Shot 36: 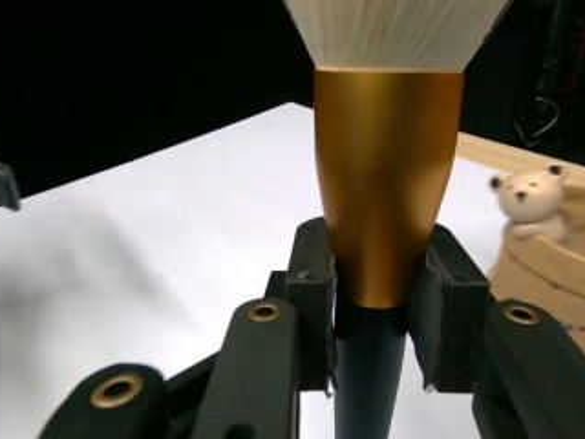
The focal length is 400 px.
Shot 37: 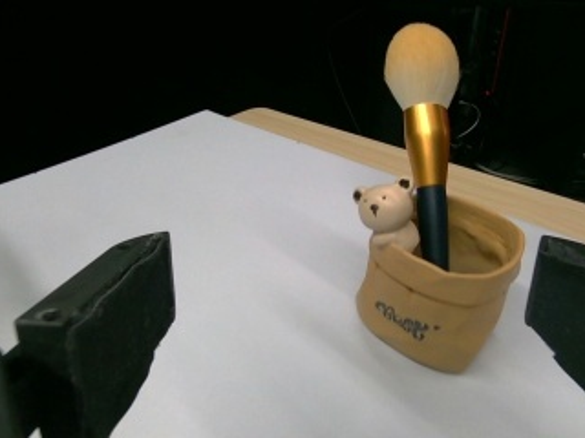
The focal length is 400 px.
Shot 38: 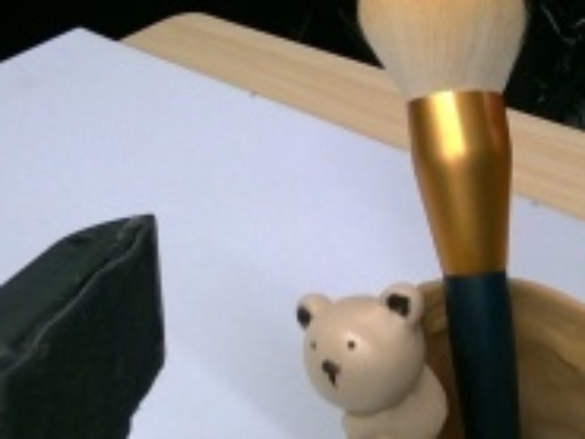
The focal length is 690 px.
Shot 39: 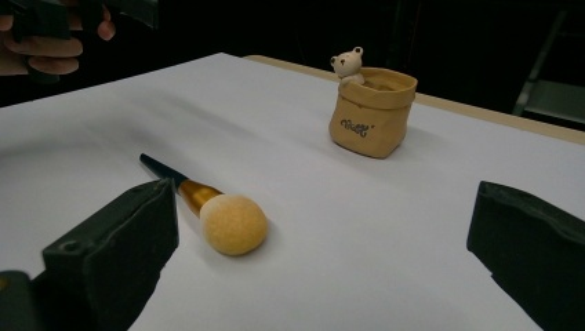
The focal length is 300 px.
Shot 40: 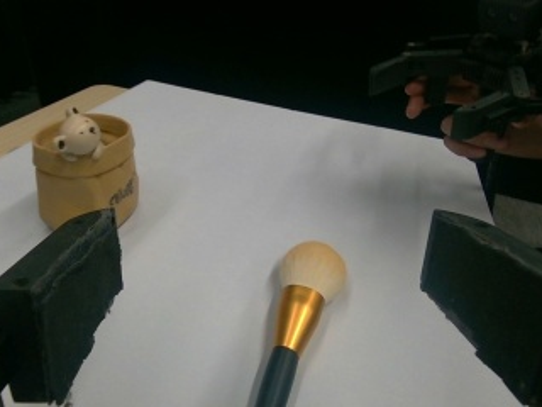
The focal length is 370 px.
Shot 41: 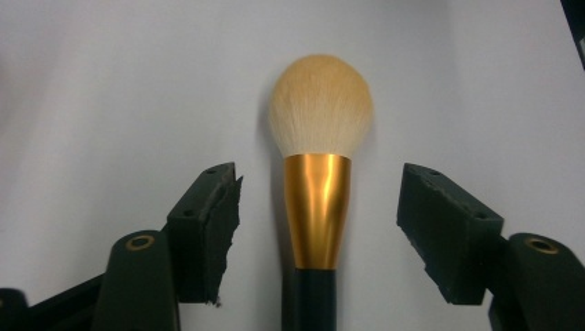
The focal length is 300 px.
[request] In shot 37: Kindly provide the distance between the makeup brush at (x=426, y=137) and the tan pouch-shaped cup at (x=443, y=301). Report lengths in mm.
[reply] From the makeup brush at (x=426, y=137) to the tan pouch-shaped cup at (x=443, y=301) it is 90 mm.
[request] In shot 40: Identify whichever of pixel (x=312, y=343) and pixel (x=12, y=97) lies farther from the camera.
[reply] From the camera's viewpoint, the farther of pixel (x=312, y=343) and pixel (x=12, y=97) is pixel (x=12, y=97).
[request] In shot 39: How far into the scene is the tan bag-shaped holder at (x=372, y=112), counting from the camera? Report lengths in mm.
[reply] The camera sees the tan bag-shaped holder at (x=372, y=112) at a depth of 295 mm.
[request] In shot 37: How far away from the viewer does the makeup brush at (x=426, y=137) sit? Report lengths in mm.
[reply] The estimated depth of the makeup brush at (x=426, y=137) from the camera is 218 mm.
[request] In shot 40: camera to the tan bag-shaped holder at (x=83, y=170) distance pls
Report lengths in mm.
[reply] The camera's distance to the tan bag-shaped holder at (x=83, y=170) comes out to 252 mm.
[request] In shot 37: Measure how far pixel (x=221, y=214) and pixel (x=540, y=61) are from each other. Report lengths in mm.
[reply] The distance separating pixel (x=221, y=214) and pixel (x=540, y=61) is roughly 1378 mm.
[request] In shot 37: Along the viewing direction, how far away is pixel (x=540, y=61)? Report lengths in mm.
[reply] The estimated depth of pixel (x=540, y=61) from the camera is 1285 mm.
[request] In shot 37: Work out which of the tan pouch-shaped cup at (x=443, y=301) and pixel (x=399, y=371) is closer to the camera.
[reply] Depth-wise, of the tan pouch-shaped cup at (x=443, y=301) and pixel (x=399, y=371), the nearer is the tan pouch-shaped cup at (x=443, y=301).
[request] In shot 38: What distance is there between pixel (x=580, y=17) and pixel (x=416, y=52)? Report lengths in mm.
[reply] The actual distance between pixel (x=580, y=17) and pixel (x=416, y=52) is close to 1449 mm.
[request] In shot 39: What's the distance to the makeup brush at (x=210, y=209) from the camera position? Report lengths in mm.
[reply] In camera coordinates, the makeup brush at (x=210, y=209) has a depth of 218 mm.
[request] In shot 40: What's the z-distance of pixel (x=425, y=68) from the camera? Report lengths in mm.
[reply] The camera sees pixel (x=425, y=68) at a depth of 355 mm.
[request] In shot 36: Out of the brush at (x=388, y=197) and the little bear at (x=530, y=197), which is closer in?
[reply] Out of the brush at (x=388, y=197) and the little bear at (x=530, y=197), closest to the camera is the brush.
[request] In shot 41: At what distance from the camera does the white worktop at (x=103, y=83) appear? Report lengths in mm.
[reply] The estimated depth of the white worktop at (x=103, y=83) from the camera is 158 mm.
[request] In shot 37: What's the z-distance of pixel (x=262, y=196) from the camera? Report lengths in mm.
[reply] From where the picture was taken, pixel (x=262, y=196) is about 399 mm away.
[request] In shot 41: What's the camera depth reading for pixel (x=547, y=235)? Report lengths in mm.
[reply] The range from the camera to pixel (x=547, y=235) is 144 mm.
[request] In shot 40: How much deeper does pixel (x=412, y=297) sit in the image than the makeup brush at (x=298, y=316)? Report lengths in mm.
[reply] Pixel (x=412, y=297) is more remote from the camera than the makeup brush at (x=298, y=316) by 56 mm.
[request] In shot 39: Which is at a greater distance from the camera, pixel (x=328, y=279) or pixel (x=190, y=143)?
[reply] Of pixel (x=328, y=279) and pixel (x=190, y=143), the more distant from the viewpoint is pixel (x=190, y=143).
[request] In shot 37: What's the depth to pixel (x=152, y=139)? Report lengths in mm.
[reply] From where the picture was taken, pixel (x=152, y=139) is about 544 mm away.
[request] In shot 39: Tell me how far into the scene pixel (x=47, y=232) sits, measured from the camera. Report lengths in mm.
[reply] The distance from the camera to pixel (x=47, y=232) is 244 mm.
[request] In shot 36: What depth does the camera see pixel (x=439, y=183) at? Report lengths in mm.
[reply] From where the picture was taken, pixel (x=439, y=183) is about 72 mm away.
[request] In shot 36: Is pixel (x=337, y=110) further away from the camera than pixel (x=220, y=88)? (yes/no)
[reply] no
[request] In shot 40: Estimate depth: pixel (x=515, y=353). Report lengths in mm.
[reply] The depth of pixel (x=515, y=353) is 71 mm.
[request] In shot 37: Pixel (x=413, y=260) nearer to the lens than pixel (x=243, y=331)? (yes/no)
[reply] yes
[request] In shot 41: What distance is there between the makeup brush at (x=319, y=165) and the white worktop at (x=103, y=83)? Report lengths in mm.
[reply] The segment joining the makeup brush at (x=319, y=165) and the white worktop at (x=103, y=83) has a length of 125 mm.
